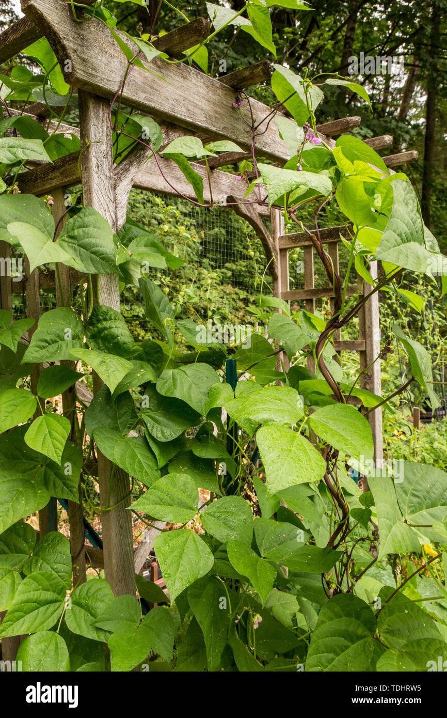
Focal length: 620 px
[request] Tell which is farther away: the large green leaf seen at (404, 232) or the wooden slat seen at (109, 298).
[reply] The wooden slat, I'd say.
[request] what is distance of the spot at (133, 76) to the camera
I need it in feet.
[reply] 5.3 ft.
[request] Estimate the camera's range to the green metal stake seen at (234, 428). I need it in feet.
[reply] 5.3 ft.
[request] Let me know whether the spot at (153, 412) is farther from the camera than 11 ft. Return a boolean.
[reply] false
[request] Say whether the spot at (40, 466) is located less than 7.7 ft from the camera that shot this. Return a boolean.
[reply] true
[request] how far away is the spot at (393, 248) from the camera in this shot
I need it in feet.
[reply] Somewhere near 3.3 ft.
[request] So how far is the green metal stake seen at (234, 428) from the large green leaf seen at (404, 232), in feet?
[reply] It comes to 2.4 ft.
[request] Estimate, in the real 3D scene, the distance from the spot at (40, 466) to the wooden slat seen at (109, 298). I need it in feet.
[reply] Estimated: 1.5 ft.
